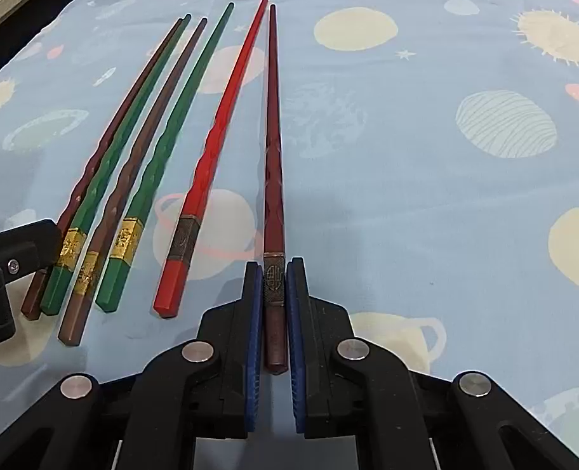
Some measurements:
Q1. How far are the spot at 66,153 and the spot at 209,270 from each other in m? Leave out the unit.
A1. 0.127

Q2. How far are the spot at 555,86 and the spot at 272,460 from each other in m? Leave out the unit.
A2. 0.210

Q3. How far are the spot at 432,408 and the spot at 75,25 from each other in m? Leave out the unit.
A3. 0.430

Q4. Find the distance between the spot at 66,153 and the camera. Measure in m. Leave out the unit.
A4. 0.197

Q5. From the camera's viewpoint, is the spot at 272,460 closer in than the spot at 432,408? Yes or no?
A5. No.

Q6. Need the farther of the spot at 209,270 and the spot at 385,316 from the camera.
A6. spot at 209,270

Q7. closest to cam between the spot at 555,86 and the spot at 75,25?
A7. spot at 555,86

